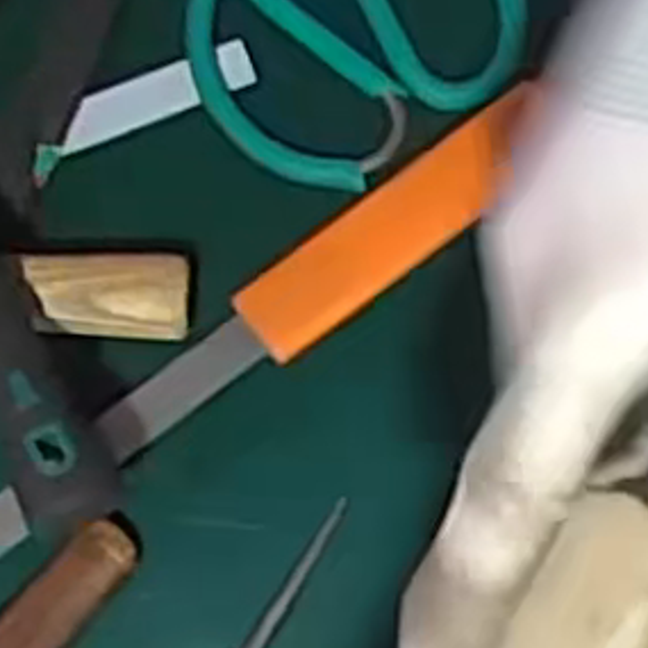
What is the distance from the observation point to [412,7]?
503 millimetres

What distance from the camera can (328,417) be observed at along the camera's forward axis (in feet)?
1.526

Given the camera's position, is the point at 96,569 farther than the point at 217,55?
No

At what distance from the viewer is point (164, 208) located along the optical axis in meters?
0.486

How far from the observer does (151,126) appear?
19.43 inches

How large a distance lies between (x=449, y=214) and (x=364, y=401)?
0.063m

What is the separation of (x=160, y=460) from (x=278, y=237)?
0.271 ft

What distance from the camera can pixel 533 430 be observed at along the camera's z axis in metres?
0.275

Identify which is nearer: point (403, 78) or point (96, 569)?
point (96, 569)

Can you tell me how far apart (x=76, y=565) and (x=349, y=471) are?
0.089 m

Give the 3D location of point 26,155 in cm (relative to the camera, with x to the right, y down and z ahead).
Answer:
(-9.7, -5.5, 48.7)

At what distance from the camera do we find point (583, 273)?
0.907 feet

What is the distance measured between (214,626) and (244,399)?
0.232 ft

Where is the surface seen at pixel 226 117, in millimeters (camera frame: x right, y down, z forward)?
(-32, -68, 495)

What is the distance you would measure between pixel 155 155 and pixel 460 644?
0.261m

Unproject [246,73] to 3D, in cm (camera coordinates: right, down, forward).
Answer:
(-2.6, -8.3, 50.0)

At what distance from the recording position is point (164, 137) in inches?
19.41

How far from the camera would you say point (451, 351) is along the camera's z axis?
0.470 metres

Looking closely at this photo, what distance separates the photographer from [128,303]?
44.9 centimetres
